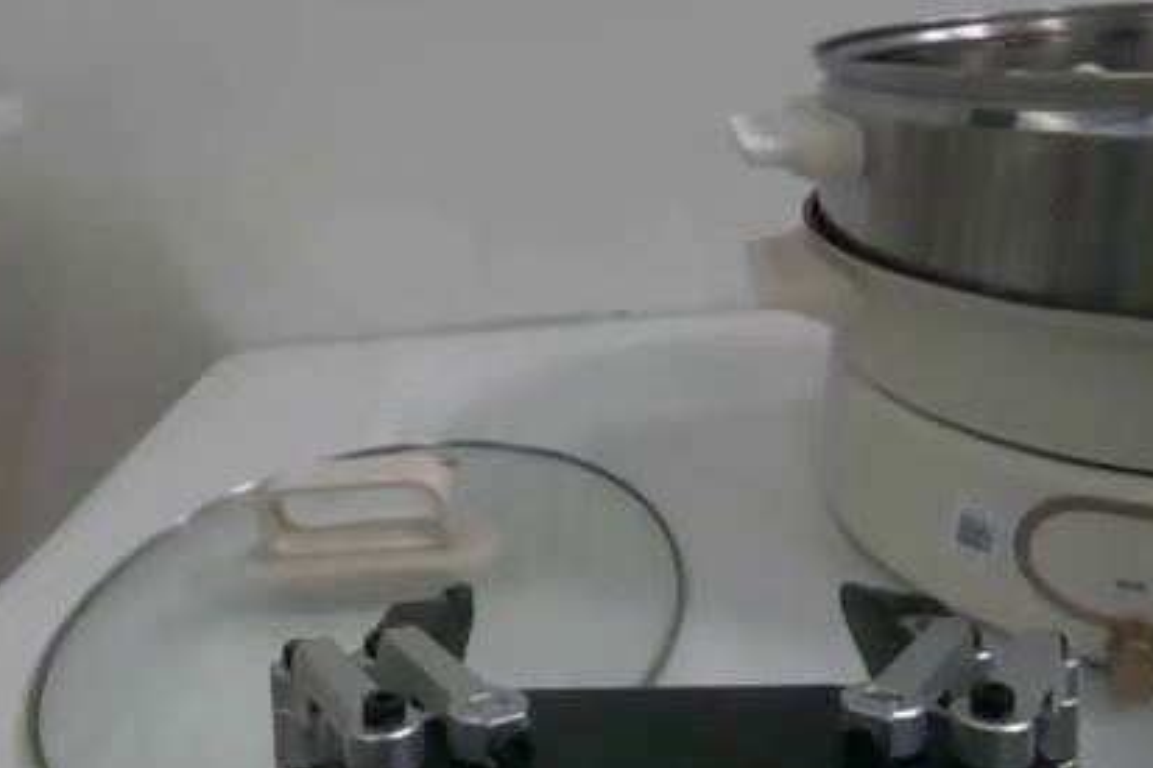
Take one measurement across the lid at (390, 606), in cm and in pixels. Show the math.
Physical size ≈ 28.8 cm
Opposite edges: (33, 755), (647, 500)
Size in pixels = √((647 - 33)² + (755 - 500)²) = 665 px
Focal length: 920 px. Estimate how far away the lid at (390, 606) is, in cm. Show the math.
Distance from the camera = focal length · physical size / size in pixels = 920 · 28.8 / 665 = 39.8 cm
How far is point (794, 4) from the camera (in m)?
0.640
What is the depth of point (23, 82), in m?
0.652
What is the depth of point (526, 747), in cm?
15.5
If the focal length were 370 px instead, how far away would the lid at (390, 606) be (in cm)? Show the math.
Distance from the camera = focal length · physical size / size in pixels = 370 · 28.8 / 665 = 16.0 cm
